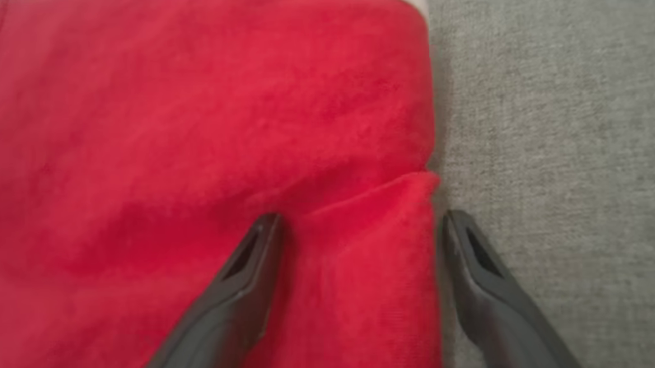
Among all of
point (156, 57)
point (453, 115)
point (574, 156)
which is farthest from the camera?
point (156, 57)

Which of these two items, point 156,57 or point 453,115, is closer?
point 453,115

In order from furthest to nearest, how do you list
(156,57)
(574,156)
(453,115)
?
(156,57) → (453,115) → (574,156)

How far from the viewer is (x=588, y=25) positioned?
103mm

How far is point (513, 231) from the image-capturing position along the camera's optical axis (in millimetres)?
83

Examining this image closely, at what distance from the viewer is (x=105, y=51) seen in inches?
5.25

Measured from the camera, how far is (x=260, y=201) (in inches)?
4.10

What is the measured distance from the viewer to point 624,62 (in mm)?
92

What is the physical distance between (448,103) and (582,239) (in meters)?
0.052

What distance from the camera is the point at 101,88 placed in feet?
0.426

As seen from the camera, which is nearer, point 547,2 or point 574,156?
point 574,156

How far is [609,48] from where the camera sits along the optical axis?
96 mm

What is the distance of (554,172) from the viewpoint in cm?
8.6

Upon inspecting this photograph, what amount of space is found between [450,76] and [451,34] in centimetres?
2.0

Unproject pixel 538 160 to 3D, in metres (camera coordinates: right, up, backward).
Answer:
(0.049, 0.005, -0.089)

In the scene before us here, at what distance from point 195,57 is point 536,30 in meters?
0.100

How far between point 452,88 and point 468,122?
15 millimetres

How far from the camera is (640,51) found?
9.1 cm

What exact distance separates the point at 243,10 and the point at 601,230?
11.3cm

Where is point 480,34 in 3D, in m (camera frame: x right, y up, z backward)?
(0.047, 0.046, -0.120)

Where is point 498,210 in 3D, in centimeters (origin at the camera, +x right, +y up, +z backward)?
(3.8, -0.6, -8.8)

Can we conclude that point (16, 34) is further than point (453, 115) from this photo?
Yes
